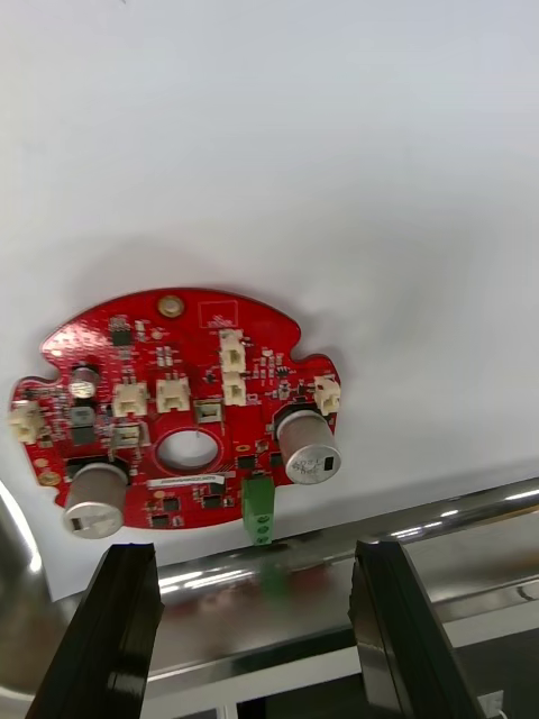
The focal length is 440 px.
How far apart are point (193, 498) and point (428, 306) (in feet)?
0.318

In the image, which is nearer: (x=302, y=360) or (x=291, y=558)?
(x=302, y=360)

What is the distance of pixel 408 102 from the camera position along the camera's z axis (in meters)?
0.113

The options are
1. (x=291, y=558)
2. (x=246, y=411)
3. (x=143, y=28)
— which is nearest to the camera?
(x=143, y=28)

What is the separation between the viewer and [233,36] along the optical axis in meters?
0.102

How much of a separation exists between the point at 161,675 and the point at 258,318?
11.5 centimetres

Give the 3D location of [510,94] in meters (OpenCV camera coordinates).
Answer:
(0.067, -0.068, 0.117)

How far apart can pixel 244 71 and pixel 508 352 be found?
0.117m

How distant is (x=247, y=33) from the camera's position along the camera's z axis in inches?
4.04

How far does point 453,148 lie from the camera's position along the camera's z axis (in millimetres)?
119

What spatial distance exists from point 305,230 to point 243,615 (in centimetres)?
12.4

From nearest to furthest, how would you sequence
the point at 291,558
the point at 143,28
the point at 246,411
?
the point at 143,28 < the point at 246,411 < the point at 291,558

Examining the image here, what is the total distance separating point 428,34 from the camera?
10.8 centimetres

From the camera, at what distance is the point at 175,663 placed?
5.35 inches

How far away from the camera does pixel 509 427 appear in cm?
15.9

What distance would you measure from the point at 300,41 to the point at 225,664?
176 mm

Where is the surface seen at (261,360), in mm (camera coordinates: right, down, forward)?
(1, 3, 120)

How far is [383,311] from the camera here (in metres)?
0.134

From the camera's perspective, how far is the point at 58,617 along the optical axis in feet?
0.482

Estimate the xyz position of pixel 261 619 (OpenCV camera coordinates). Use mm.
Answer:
(1, 89, 143)

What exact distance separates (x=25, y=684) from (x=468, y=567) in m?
0.144

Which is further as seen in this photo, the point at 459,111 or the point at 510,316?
the point at 510,316
